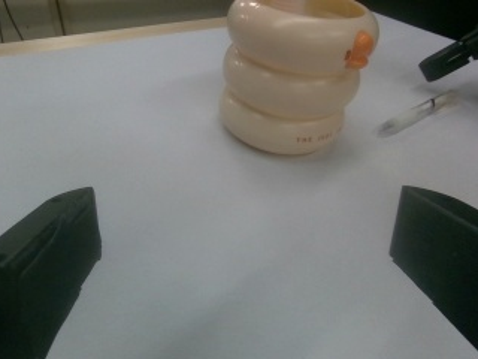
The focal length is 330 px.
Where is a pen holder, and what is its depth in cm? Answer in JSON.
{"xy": [298, 54], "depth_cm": 19.6}
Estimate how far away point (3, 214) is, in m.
0.189
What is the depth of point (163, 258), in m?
0.177
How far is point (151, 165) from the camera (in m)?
0.232
